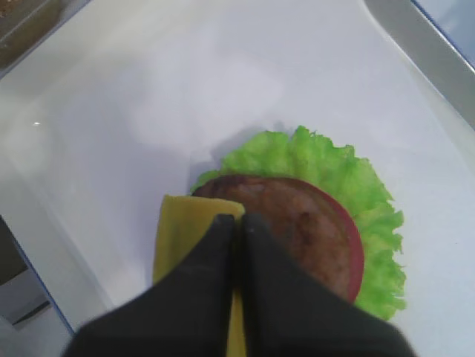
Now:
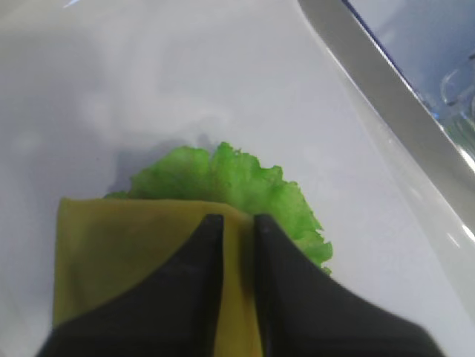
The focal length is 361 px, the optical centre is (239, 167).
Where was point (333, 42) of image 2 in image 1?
[398, 32]
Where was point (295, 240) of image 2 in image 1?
[367, 211]
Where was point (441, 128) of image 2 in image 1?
out of view
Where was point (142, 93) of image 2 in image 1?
[225, 88]
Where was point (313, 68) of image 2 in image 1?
[379, 57]
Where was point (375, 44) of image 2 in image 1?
[439, 33]
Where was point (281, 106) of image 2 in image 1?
[349, 93]
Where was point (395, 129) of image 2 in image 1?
[460, 110]
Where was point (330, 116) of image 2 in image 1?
[396, 100]
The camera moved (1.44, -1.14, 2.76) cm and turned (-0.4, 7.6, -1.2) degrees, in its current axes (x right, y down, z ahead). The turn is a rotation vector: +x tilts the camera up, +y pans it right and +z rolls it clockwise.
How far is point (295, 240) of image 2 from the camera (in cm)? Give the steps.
Same point in image 1: (367, 211)
Lens distortion: small
Corrected for the turn = (367, 211) rotated by (0.4, -7.6, 1.2) degrees = (314, 209)
Parallax in y = 209 - 240 = -31 px
Pixels from centre = 209 - 167 = 42 px
Depth = (focal length · move down - pixels from centre · move ahead) / parallax = (361 · (-1.14) - 42 · 2.76) / (-31) = (-411.54 - 115.92) / (-31) = -527.46 / (-31) = 17.0 cm
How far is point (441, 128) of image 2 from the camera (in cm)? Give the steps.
Same point in image 1: out of view, so can't triangulate
Depth by eye ≈ 16.5 cm
